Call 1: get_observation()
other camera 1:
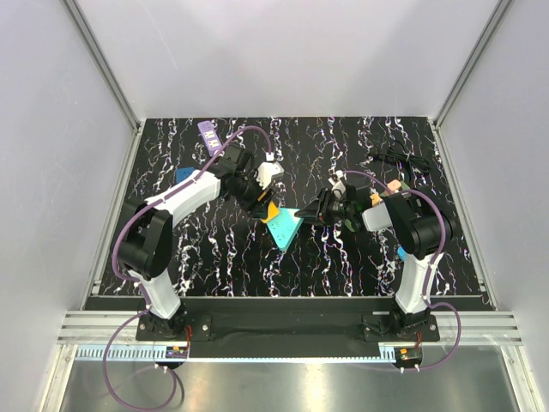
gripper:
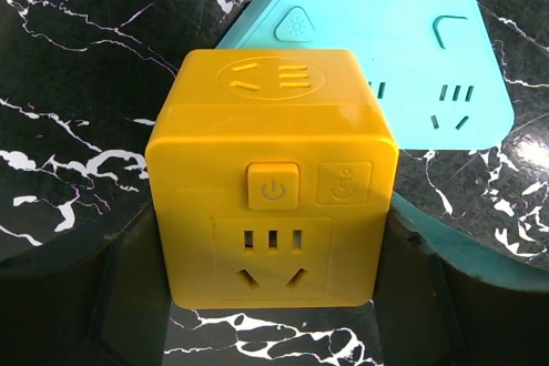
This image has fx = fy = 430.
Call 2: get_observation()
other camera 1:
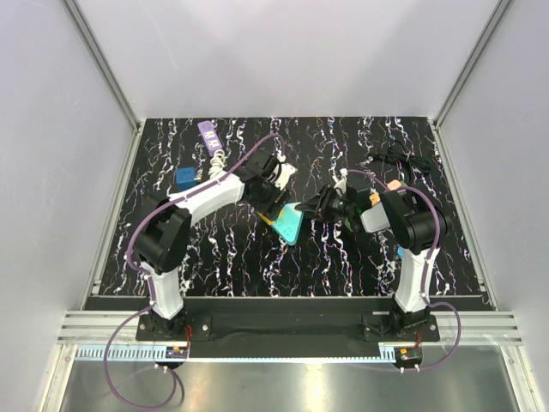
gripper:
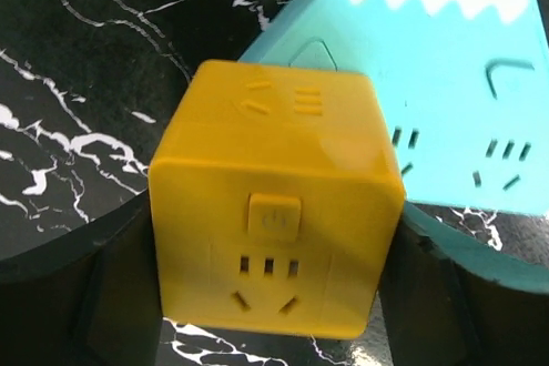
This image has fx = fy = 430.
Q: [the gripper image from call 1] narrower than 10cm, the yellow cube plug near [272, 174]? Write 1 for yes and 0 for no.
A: 1
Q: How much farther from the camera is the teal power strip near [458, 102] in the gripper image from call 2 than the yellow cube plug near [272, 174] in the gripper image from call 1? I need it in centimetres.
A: 5.0cm.
